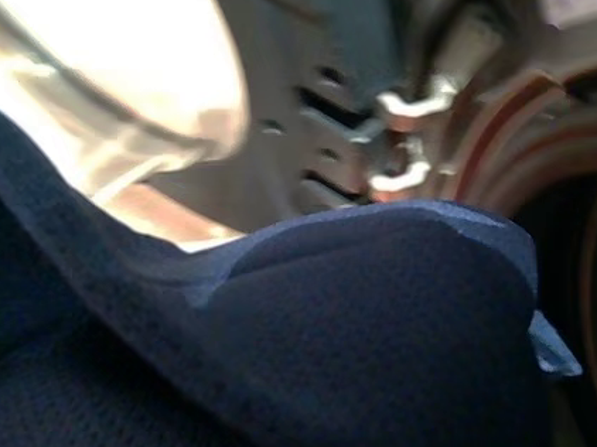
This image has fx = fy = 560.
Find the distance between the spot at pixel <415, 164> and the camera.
24.9 centimeters
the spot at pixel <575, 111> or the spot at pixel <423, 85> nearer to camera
The spot at pixel <575, 111>
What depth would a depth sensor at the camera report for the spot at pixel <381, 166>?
24.9 centimeters
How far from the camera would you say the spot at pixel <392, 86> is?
22.3 centimeters
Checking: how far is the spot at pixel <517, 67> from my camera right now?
16.6 centimeters
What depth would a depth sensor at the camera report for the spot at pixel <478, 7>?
17.2 centimeters
